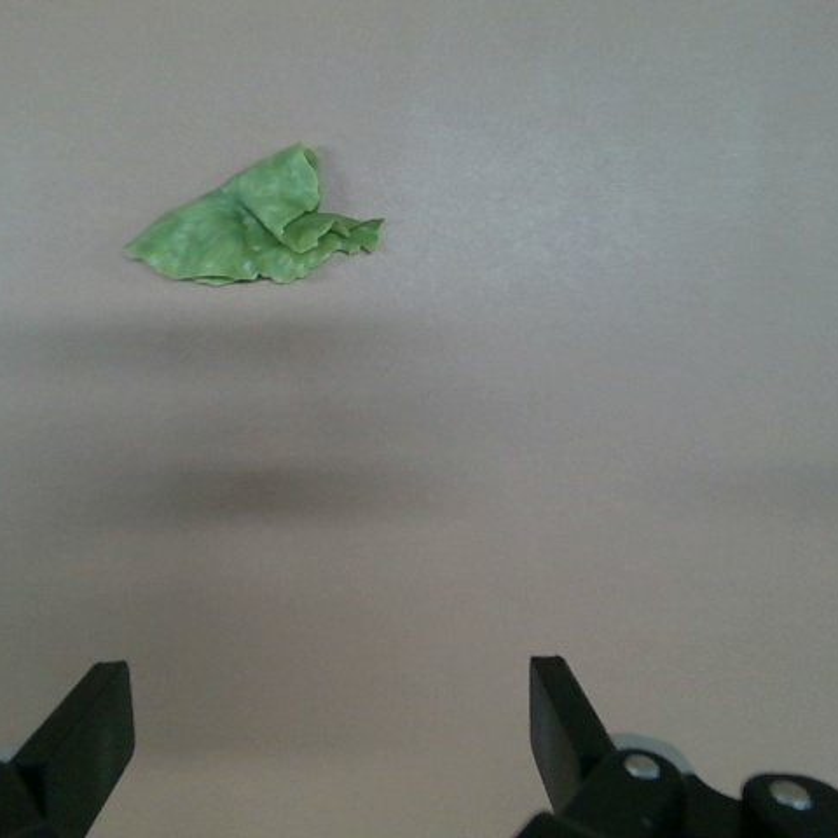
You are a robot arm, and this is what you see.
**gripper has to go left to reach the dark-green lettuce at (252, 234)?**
yes

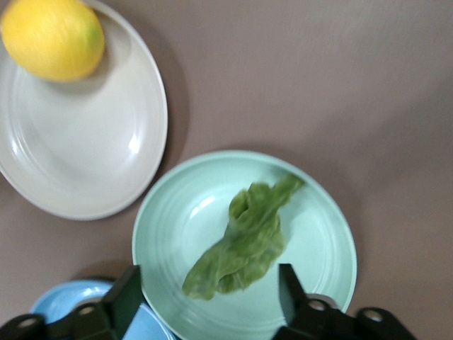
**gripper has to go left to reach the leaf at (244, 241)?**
no

